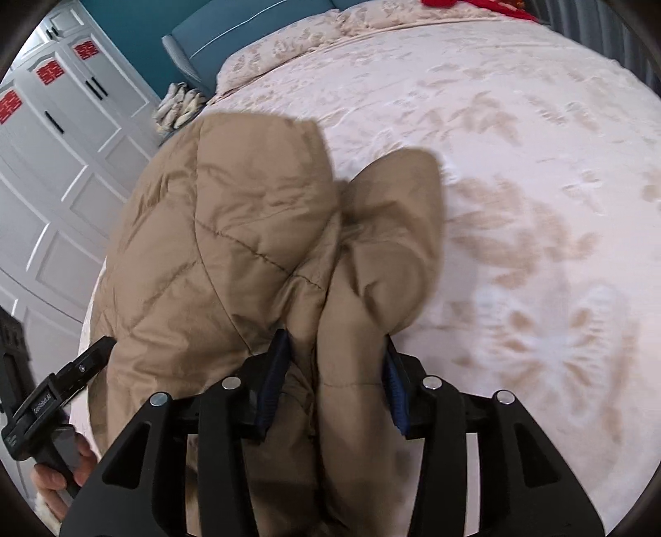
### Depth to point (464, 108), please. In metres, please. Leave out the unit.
0.229

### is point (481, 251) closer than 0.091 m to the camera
no

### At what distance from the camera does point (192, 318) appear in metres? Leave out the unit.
0.105

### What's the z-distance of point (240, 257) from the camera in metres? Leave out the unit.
0.111

